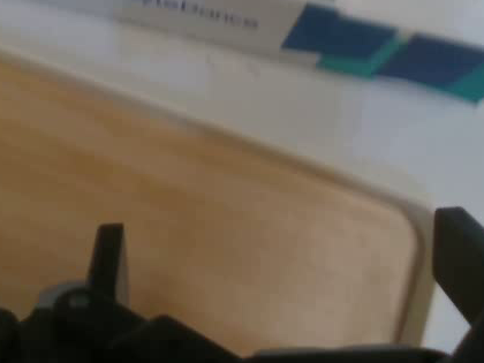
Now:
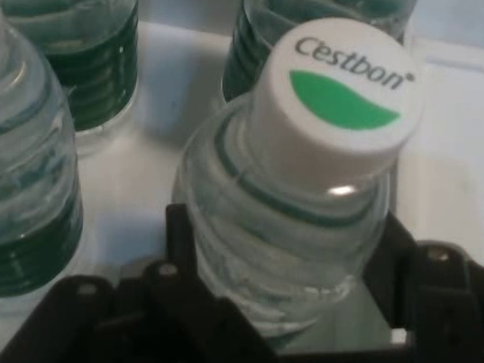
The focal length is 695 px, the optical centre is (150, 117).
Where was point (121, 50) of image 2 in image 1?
out of view
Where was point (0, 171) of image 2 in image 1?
out of view
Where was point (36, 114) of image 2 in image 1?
out of view
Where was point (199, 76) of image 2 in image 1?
out of view
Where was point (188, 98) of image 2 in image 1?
out of view
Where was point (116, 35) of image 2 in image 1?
out of view
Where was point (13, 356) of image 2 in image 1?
on the gripper
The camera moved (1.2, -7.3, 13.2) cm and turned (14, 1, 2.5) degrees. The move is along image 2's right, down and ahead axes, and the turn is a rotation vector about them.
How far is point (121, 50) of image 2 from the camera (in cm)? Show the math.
Same point in image 1: out of view, so can't triangulate
Depth ≈ 26.8 cm
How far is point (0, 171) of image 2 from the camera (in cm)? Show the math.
Same point in image 1: out of view, so can't triangulate
Depth ≈ 18.2 cm
